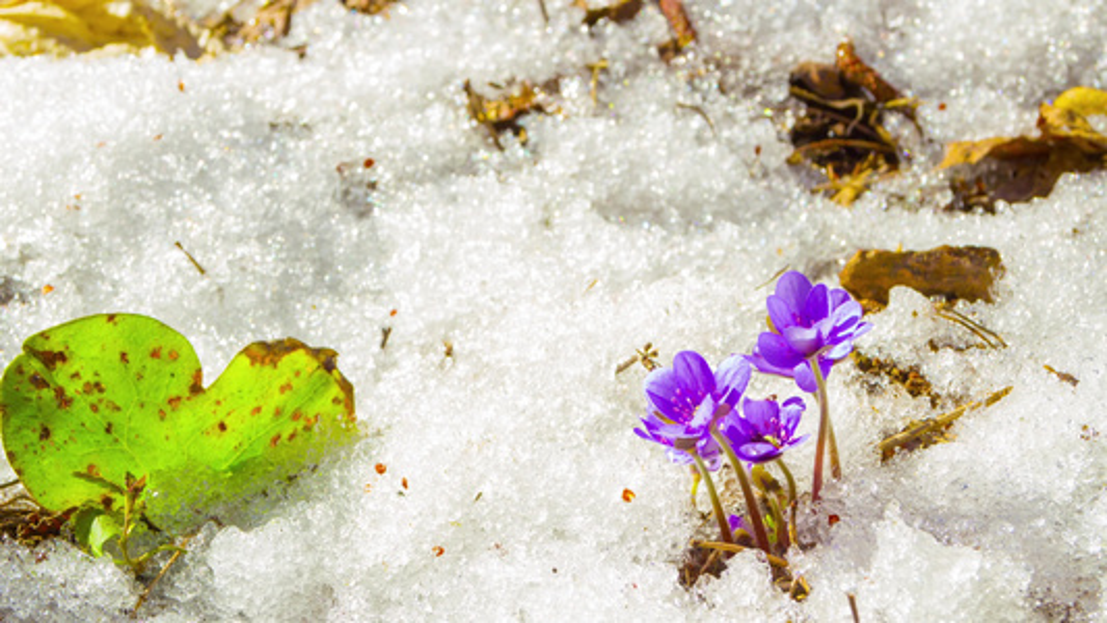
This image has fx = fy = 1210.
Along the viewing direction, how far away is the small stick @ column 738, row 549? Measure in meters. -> Roughly 0.260 meters.
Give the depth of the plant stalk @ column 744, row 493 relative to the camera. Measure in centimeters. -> Roughly 24.8 centimeters.
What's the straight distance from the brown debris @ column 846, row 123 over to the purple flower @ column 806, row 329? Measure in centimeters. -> Roughly 15.5 centimeters.
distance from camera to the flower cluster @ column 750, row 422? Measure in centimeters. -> Roughly 24.8 centimeters.
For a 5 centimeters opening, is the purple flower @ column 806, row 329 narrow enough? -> Yes.
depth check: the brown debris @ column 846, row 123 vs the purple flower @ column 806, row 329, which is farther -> The brown debris.
